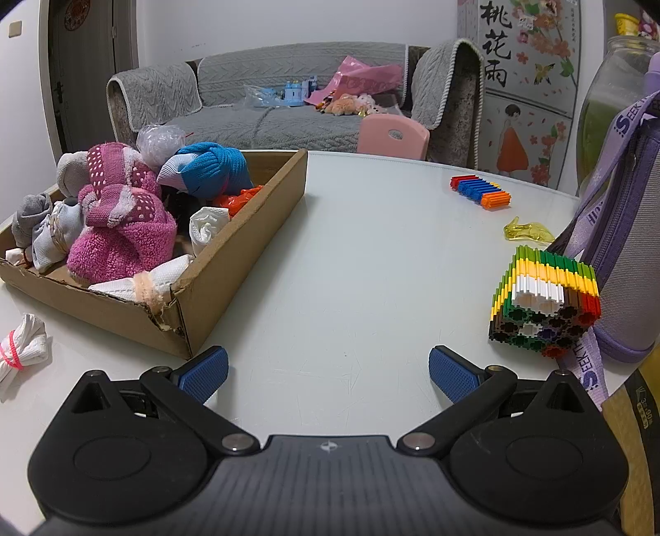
estimated depth of the colourful block cube at pixel (545, 305) (centimetres):
12
the brown box at pixel (248, 248) range from camera (centimetres):
19
estimated 3D distance, the white counter at pixel (351, 248) to the point at (342, 293) (centimetres):
5
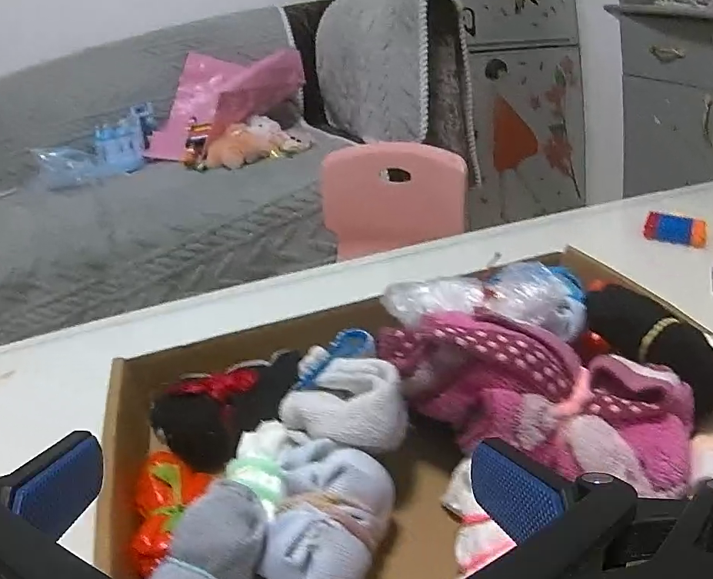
estimated depth of the point at (691, 414) (centimetres):
23
the white table at pixel (1, 403) range from camera (centimetres):
38
estimated 3D distance, the point at (2, 560) to the white table at pixel (1, 403) (centimetres):
39
